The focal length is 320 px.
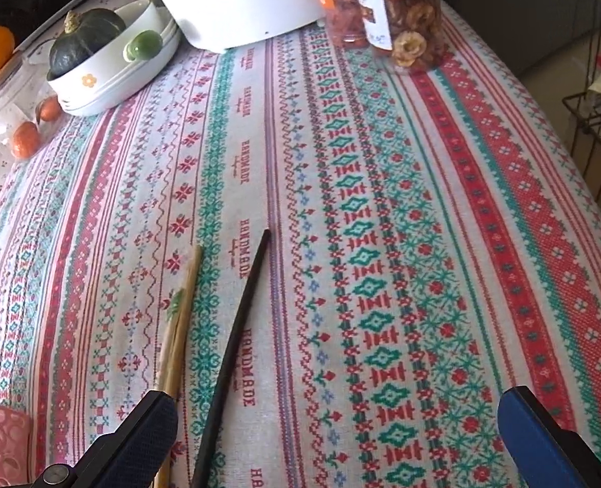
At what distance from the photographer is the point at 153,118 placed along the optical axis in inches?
13.49

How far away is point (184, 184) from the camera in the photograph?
275 mm

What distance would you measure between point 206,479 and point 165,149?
0.256 metres

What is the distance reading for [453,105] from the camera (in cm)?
23.7

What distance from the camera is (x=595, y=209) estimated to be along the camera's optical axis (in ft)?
0.555

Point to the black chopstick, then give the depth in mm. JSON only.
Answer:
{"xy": [226, 367], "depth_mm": 185}

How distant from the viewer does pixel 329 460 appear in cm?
14.8

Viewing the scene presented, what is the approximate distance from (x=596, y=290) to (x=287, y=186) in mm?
188

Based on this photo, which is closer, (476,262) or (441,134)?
(476,262)

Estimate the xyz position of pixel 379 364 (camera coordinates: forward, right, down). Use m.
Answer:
(0.165, 0.036, 0.055)

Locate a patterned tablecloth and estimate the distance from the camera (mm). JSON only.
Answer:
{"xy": [442, 238], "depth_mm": 187}

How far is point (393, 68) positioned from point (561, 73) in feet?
2.086

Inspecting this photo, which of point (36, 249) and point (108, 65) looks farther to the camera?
point (108, 65)

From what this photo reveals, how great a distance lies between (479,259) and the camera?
17.4 centimetres

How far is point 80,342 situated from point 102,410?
5.7 centimetres

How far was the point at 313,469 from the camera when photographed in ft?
0.486

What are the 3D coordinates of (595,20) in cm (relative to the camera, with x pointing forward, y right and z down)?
(63.9, 74.1, -62.1)

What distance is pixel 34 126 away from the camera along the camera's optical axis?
1.388 feet

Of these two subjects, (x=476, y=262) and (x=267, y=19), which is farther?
(x=267, y=19)
